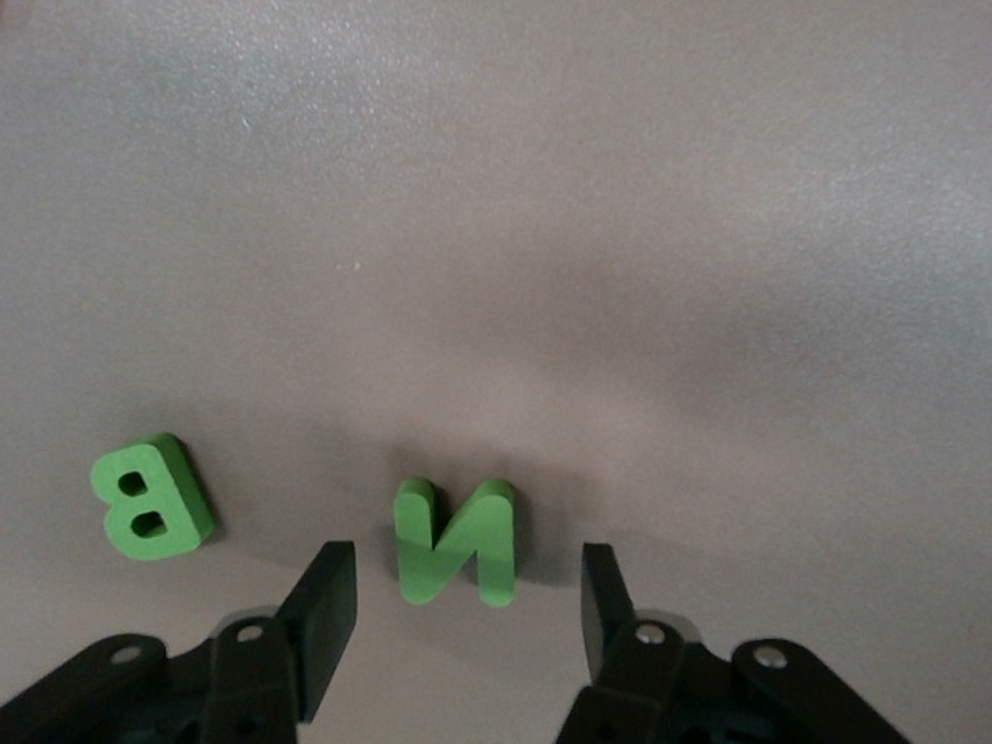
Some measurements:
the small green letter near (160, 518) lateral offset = left 8.3 cm
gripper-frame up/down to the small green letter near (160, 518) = up 1.8 cm
